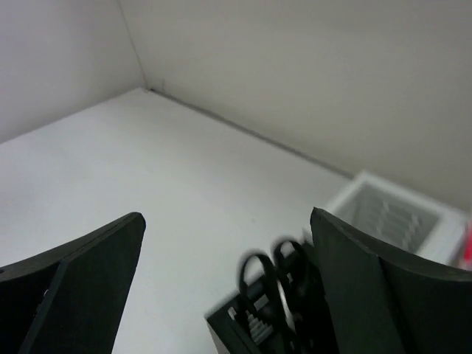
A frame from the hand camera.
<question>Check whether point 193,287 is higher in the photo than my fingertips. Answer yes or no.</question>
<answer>No.</answer>
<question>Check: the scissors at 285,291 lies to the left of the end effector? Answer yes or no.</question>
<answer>No.</answer>
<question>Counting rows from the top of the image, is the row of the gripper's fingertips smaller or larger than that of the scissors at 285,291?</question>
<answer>Smaller.</answer>
